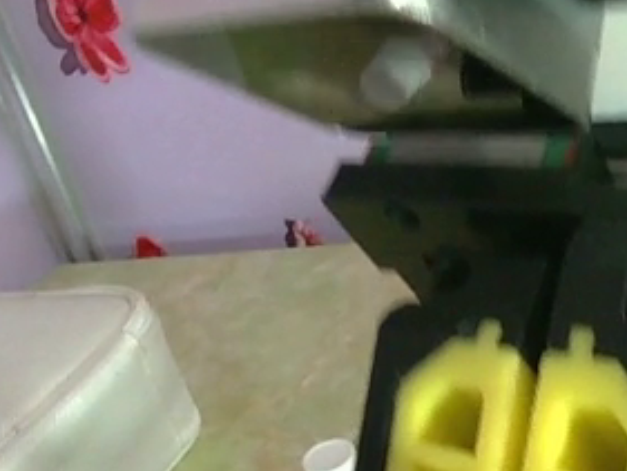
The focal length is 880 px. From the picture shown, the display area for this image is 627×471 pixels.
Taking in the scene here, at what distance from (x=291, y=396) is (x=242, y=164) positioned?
33.0 cm

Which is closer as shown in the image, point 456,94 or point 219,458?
point 456,94

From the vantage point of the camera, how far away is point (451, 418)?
0.425 feet

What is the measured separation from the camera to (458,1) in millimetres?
84

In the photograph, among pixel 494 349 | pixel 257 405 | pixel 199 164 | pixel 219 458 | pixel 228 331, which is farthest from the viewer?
pixel 199 164

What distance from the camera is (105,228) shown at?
0.94 metres

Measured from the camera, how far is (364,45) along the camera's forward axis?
0.09 m

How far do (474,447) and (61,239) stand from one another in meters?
0.85

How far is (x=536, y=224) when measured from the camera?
130 millimetres

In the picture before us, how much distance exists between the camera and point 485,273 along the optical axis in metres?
0.13

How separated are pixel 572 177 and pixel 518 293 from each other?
0.062ft

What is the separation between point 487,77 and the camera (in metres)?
0.10

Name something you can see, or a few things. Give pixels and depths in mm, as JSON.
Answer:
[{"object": "little white cap", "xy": [326, 469], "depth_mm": 396}]

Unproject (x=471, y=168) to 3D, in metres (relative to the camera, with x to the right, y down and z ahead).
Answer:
(0.025, -0.011, 0.139)

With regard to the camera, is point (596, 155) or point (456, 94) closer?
point (456, 94)

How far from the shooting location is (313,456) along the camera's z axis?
0.41m

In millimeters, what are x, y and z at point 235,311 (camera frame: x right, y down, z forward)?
(-59, 60, 703)
